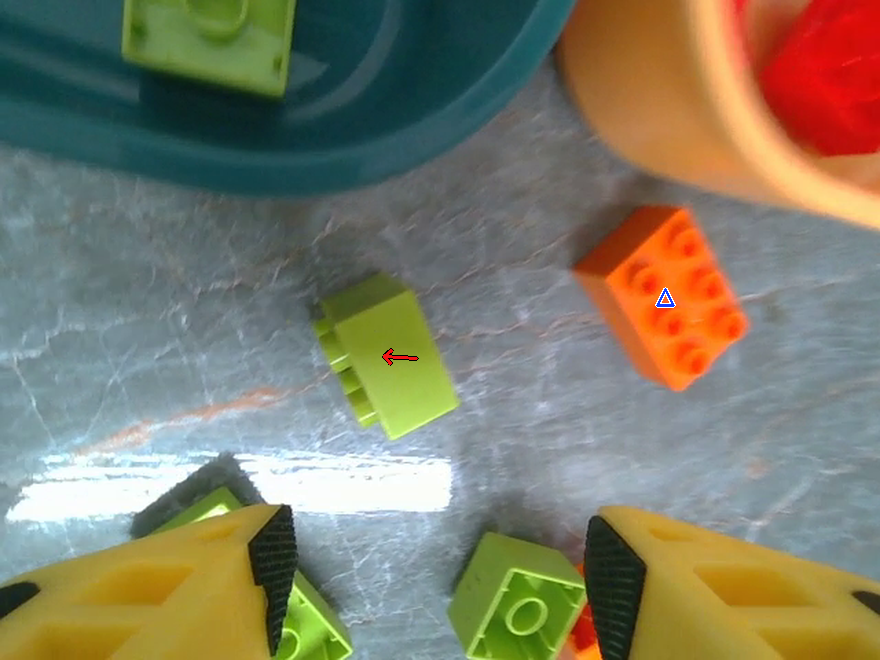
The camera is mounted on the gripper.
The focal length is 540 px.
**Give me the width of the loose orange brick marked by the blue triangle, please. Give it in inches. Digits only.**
1.4

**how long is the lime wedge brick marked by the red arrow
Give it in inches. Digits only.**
1.5

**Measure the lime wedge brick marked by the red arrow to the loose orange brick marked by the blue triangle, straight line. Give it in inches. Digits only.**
3.5

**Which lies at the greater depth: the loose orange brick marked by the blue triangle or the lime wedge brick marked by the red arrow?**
loose orange brick

